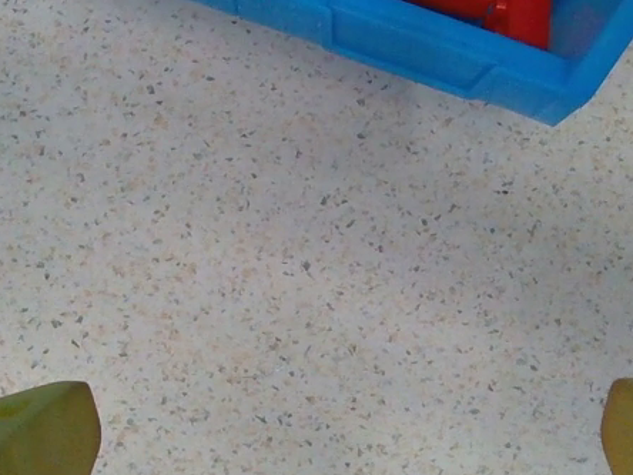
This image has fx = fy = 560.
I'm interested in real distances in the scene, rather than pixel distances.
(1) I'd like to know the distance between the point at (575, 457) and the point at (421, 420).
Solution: approximately 0.072 m
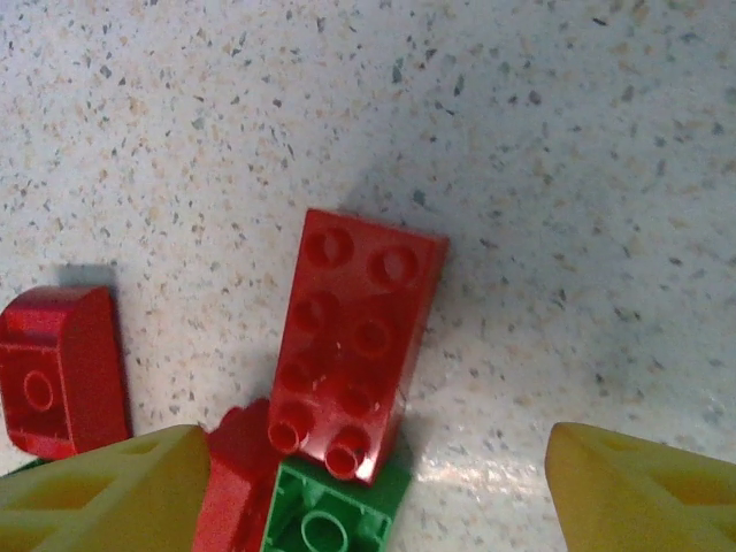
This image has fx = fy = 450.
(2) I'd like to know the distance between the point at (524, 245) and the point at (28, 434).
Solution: approximately 0.165 m
